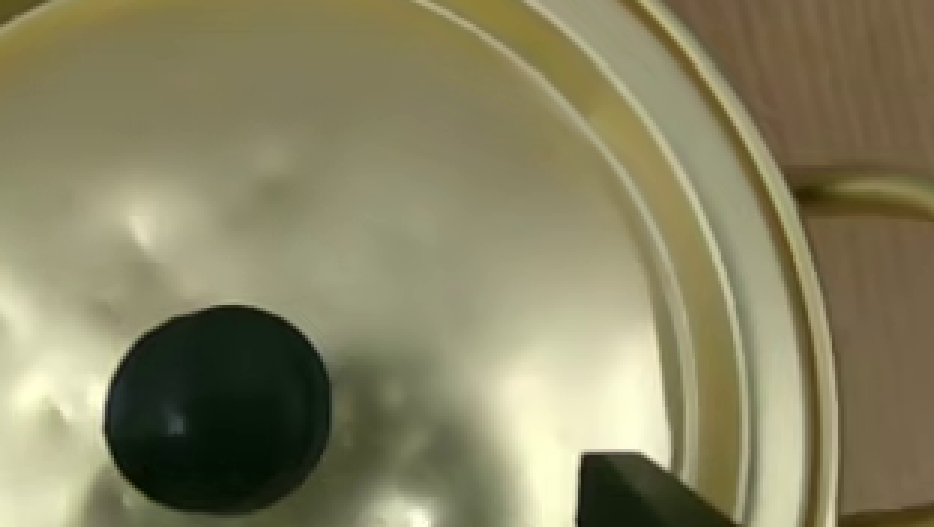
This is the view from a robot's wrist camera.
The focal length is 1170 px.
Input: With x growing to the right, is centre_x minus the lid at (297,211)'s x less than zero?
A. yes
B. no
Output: B
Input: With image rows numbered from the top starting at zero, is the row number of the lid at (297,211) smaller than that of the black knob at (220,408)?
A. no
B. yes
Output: B
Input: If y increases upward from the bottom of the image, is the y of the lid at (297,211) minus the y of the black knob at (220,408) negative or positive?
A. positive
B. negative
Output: A
